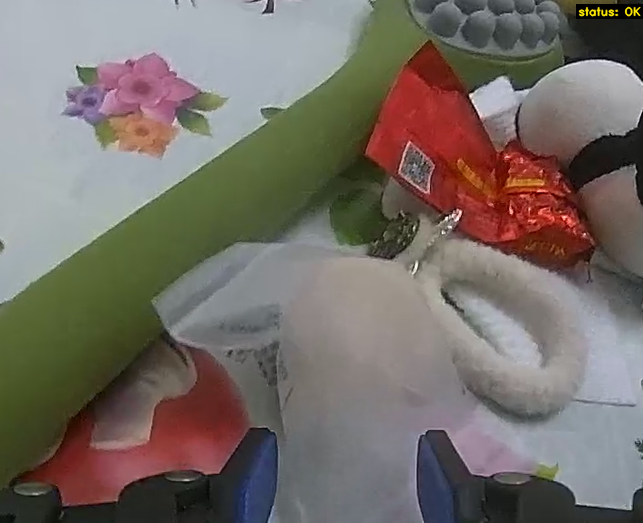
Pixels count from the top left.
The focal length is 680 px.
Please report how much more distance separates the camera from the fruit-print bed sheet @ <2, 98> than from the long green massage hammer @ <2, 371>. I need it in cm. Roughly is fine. 8 centimetres.
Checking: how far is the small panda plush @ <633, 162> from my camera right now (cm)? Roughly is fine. 23 centimetres.
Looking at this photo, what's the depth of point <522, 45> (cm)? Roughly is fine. 29 centimetres.
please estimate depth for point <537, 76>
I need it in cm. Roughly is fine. 30 centimetres.
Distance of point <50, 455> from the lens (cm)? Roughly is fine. 15 centimetres.
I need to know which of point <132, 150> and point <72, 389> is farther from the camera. Point <132, 150>.
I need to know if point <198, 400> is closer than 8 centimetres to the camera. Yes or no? No.
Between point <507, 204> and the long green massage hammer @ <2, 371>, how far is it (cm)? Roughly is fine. 18 centimetres.
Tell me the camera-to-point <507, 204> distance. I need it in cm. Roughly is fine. 24 centimetres.
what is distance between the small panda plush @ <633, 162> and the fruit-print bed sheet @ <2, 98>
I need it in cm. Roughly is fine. 23 centimetres.
